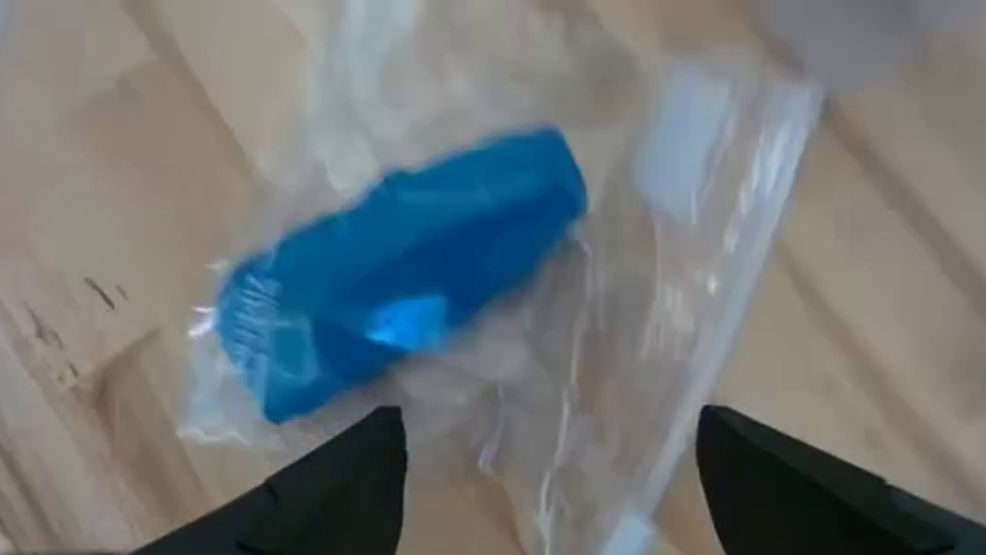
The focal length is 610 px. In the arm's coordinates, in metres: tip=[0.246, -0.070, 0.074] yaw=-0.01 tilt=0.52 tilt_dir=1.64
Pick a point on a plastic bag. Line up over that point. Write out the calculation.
Plastic bag: pixel (555, 394)
Where the gripper would land: (549, 436)
Error right in the image ≈ 0.002 m
Error up in the image ≈ 0.013 m
Image right, in the arm's axes = (cos(yaw), sin(yaw)) = (cos(-0.01), sin(-0.01)) = (1.000, -0.010)
Image up, in the arm's axes = (-sin(yaw), cos(yaw)) = (0.010, 1.000)
Move = error right × image right + error up × image up = 0.002 × (1.000, -0.010) + 0.013 × (0.010, 1.000) = (0.002, 0.013) m
Target = tip + move = (0.246, -0.070) + (0.002, 0.013) = (0.248, -0.057) m
Distance to move = √(0.002² + 0.013²) = 0.013 m
Already lined up (within 0.02 m)? 0.013 < 0.02, so yes
